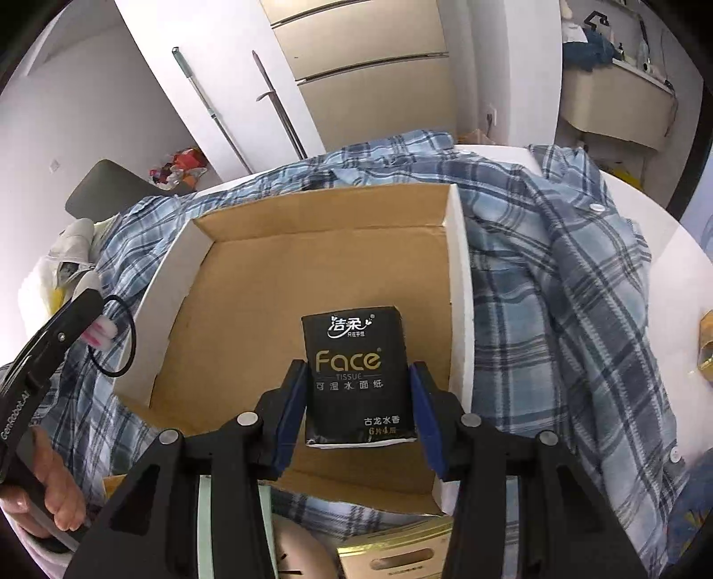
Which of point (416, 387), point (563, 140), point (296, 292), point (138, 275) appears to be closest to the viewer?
point (416, 387)

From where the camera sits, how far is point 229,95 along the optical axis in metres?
1.097

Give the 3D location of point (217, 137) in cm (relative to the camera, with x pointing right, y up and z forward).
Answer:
(-86.4, 99.8, 133.8)

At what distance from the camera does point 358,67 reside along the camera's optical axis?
2.187ft

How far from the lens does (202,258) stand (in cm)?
24.4

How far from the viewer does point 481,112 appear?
1097 millimetres

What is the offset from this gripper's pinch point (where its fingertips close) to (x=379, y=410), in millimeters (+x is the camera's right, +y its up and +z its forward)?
(9, -10, -24)

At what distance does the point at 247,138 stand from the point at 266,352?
166.9 centimetres

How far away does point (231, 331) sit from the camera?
19.4 cm

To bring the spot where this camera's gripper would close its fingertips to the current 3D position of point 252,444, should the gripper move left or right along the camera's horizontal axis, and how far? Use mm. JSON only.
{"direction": "left", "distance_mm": 31}

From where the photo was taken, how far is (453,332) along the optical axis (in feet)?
0.468

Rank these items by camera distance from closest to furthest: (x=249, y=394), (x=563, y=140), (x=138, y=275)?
(x=249, y=394)
(x=138, y=275)
(x=563, y=140)

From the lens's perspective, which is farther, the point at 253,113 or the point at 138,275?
the point at 253,113

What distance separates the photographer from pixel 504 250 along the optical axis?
6.44 inches

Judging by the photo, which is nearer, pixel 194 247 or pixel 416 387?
pixel 416 387

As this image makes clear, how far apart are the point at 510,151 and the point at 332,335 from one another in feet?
0.905

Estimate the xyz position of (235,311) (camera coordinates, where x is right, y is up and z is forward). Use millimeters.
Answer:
(-95, -12, 202)

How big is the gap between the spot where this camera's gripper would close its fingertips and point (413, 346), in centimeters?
4.1

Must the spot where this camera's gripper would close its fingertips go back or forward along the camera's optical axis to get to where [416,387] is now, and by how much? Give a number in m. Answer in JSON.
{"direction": "back", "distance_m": 0.029}

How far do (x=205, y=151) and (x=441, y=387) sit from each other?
193.4 centimetres

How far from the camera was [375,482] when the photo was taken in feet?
0.392

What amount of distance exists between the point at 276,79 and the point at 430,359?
1.294 m

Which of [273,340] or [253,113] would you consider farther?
[253,113]

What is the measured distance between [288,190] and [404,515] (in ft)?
0.929

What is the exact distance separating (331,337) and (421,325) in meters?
0.062

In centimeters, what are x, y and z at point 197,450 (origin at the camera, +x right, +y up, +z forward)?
(-4.6, -4.5, 6.1)

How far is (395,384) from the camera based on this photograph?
0.110 metres
